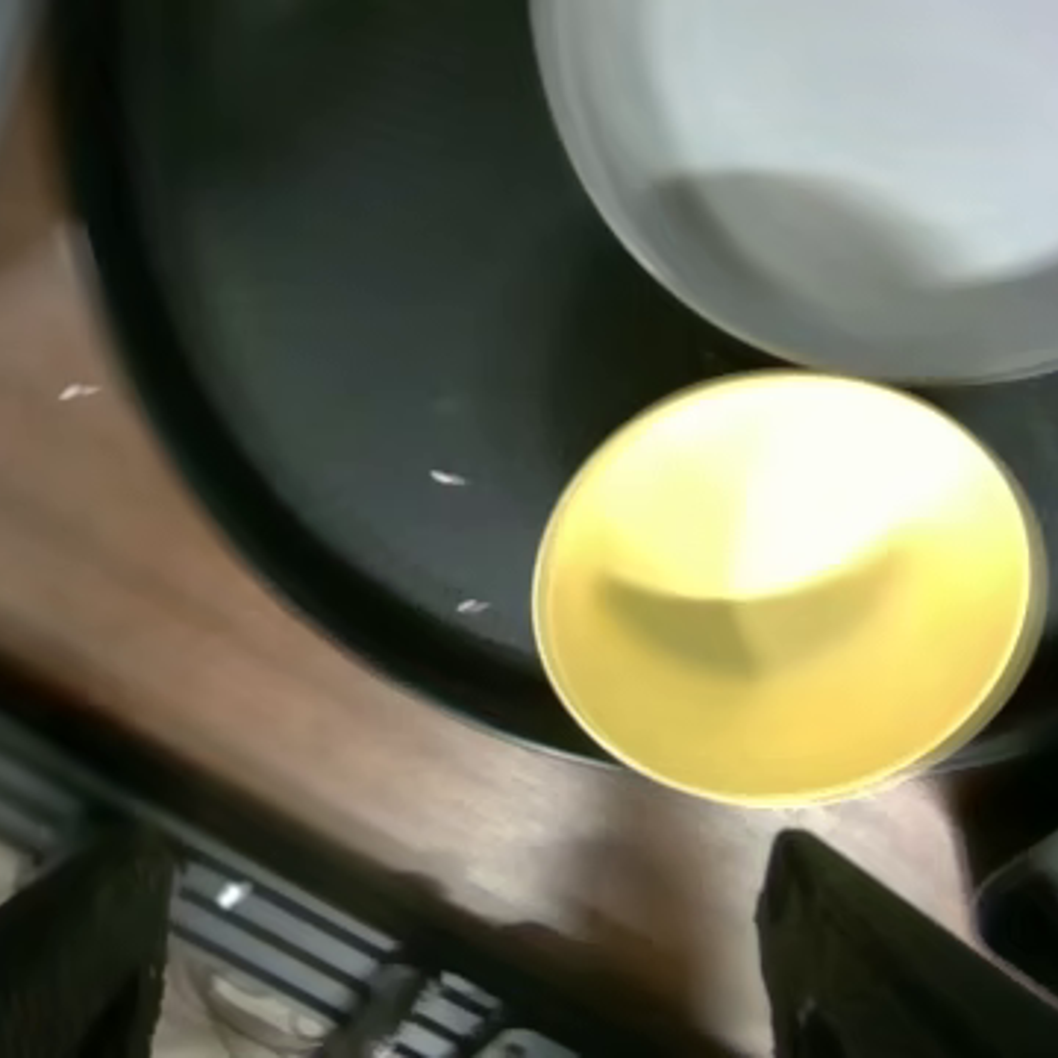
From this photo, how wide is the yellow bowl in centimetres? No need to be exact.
12 cm

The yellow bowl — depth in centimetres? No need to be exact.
28 cm

